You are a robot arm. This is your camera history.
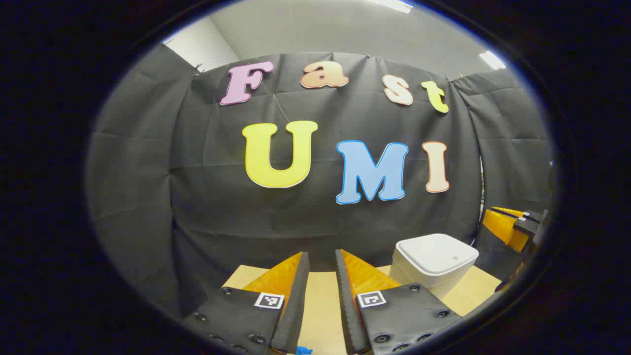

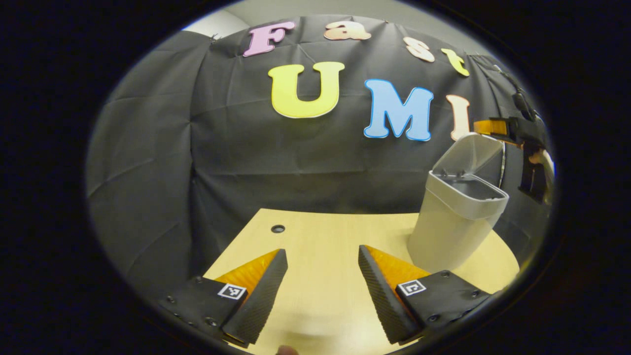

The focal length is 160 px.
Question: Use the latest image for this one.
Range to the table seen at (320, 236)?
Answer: The camera depth at the table seen at (320, 236) is 0.574 m.

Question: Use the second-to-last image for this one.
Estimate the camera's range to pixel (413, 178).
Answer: Measured from the camera, pixel (413, 178) is 0.739 m away.

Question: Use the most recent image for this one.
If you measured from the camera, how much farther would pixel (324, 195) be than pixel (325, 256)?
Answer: Compared with pixel (325, 256), pixel (324, 195) is farther from the lens by 0.304 m.

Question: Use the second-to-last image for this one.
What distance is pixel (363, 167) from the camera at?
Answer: The image puts pixel (363, 167) at a depth of 0.727 m.

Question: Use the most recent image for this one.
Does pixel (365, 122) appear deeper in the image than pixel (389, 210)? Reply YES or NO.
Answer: NO

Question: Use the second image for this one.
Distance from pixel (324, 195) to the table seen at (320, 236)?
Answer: The real-world distance between the table seen at (320, 236) and pixel (324, 195) is approximately 0.256 m.

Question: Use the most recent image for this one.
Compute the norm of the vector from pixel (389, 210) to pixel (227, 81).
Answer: As the crow flies, pixel (389, 210) to pixel (227, 81) is 1.229 m.

